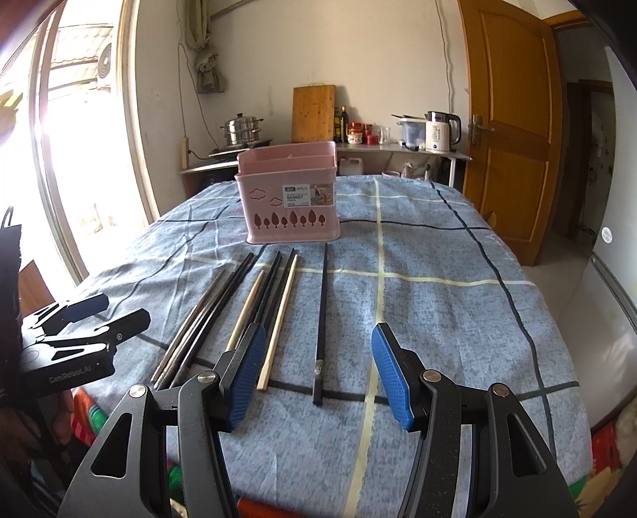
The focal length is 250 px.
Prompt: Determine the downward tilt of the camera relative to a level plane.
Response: roughly 32 degrees

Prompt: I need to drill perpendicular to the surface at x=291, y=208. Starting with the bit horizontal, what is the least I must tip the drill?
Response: roughly 4 degrees

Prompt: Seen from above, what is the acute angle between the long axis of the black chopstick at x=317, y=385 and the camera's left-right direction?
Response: roughly 86 degrees

